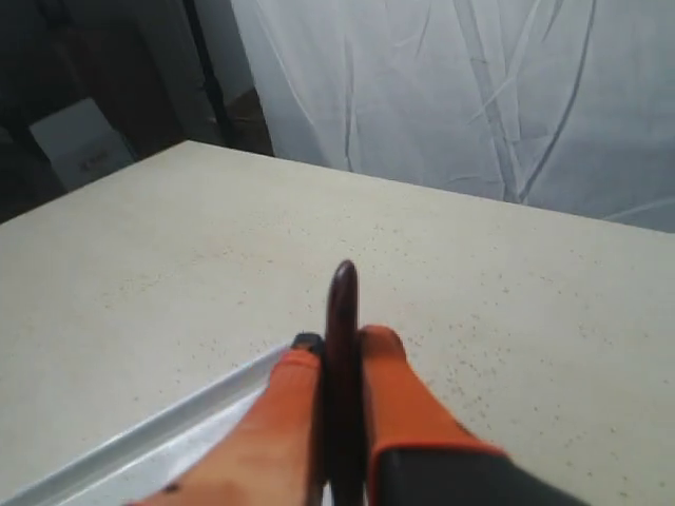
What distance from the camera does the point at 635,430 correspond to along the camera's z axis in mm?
262

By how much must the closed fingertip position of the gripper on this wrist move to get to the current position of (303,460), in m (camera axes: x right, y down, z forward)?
(-0.006, -0.003, -0.050)

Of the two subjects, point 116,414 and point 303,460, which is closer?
point 303,460

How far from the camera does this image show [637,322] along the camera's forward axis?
1.062ft

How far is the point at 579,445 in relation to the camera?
0.262 meters

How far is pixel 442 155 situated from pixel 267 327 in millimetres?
405

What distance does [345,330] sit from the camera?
10.6 centimetres

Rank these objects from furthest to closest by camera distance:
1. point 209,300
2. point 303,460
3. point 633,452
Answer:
point 209,300, point 633,452, point 303,460

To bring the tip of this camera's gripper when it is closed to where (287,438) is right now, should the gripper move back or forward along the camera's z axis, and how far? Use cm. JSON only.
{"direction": "back", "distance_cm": 4.5}

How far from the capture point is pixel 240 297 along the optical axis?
45.0 centimetres

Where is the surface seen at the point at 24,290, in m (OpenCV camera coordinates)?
(-0.332, 0.062, 0.560)

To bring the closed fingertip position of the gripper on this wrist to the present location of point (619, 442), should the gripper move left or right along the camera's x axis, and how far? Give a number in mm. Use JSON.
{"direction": "right", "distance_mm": 138}

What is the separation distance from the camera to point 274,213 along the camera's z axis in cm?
58.8

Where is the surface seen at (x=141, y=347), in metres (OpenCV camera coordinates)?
(-0.155, 0.092, 0.418)

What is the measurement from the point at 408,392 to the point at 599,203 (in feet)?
1.829

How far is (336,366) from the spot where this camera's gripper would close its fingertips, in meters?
0.017

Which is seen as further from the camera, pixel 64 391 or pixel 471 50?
pixel 471 50

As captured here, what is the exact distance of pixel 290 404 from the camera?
0.085 metres

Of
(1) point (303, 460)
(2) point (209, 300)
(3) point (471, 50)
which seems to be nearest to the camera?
(1) point (303, 460)

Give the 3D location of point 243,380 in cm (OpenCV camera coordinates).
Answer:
(-6.1, 9.7, 34.3)

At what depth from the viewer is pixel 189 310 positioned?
0.450m

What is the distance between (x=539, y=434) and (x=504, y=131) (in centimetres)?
42.4

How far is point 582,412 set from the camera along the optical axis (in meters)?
0.277

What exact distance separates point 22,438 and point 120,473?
10.0 cm

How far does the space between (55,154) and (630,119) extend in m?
1.445

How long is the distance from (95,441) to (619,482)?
11.91 inches

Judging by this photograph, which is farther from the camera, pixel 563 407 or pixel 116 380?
pixel 116 380
